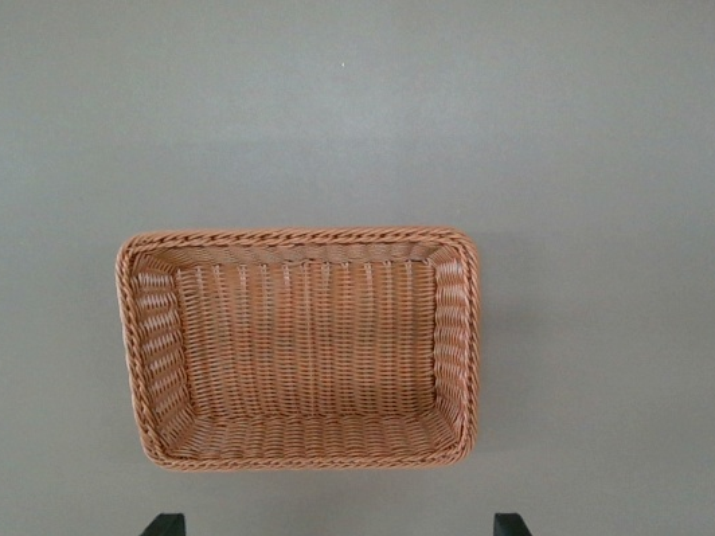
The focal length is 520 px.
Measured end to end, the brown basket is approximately 342 millimeters.
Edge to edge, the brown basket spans 238 millimeters.
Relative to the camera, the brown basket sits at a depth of 485 millimeters.
